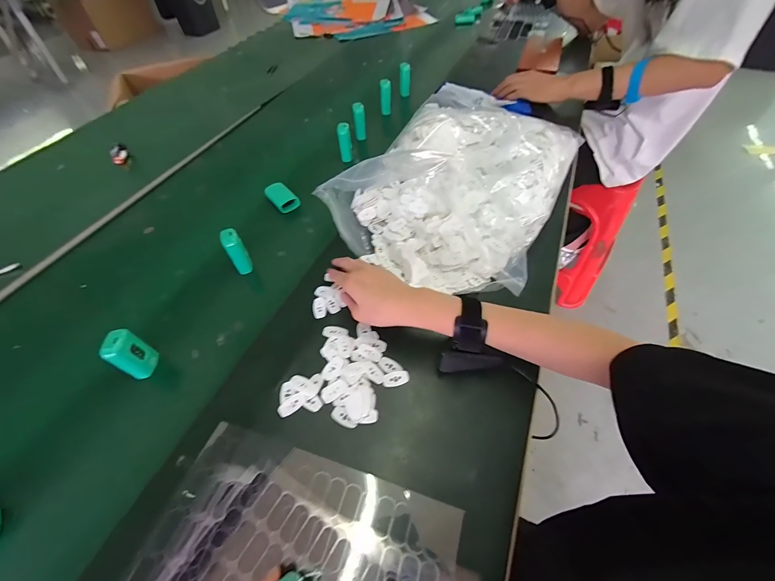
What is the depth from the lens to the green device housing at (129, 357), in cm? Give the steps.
Opposite edges: (104, 337), (155, 369)
Real span parallel to the image plane: about 7.1 cm
Apparent span = sqrt((155 - 104)^2 + (369 - 337)^2) = 60 px
Focal length: about 330 px
Depth = focal length * real span / apparent span = 330 * 7.1 / 60 = 39.0 cm
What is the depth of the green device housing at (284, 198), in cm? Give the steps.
Opposite edges: (270, 184), (293, 210)
Real span parallel to the image plane: about 6.4 cm
Apparent span = sqrt((293 - 270)^2 + (210 - 184)^2) = 35 px
Depth = focal length * real span / apparent span = 330 * 6.4 / 35 = 60.3 cm
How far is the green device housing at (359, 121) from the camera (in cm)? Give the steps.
Opposite edges: (357, 101), (361, 140)
Real span parallel to the image plane: about 8.6 cm
Apparent span = sqrt((361 - 357)^2 + (140 - 101)^2) = 39 px
Depth = focal length * real span / apparent span = 330 * 8.6 / 39 = 72.8 cm
